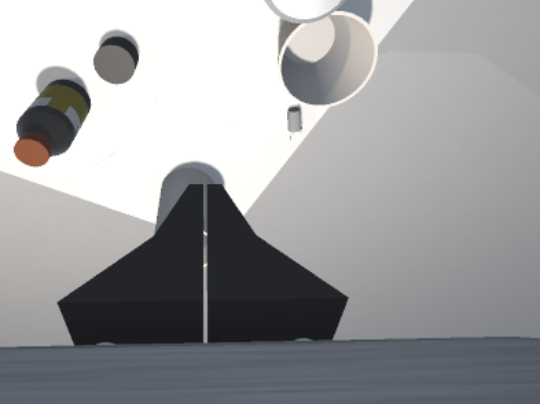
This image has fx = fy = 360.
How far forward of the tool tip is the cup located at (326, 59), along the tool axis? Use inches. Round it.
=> 11 in.
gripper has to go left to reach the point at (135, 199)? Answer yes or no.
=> Yes.
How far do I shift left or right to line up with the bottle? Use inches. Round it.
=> Left: 6 in.
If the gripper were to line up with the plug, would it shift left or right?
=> Right.
